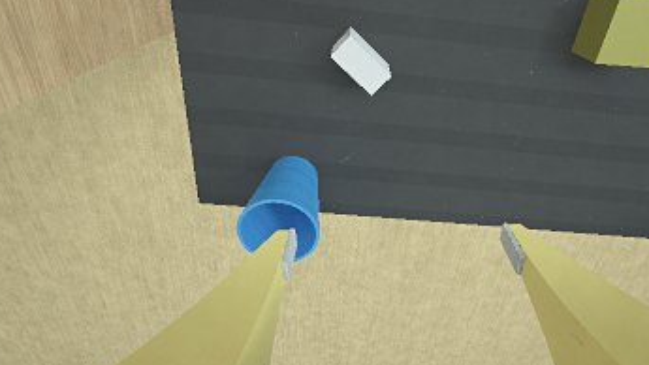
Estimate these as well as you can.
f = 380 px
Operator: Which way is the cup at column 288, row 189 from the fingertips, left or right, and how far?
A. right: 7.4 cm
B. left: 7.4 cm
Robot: B.
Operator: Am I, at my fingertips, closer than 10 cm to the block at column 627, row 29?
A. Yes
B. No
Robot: B.
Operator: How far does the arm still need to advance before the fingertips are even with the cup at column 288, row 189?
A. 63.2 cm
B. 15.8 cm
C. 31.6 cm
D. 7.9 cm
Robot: B.
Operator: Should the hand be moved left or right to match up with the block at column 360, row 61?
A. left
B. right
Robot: A.
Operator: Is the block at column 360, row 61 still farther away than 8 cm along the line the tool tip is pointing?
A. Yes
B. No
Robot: A.
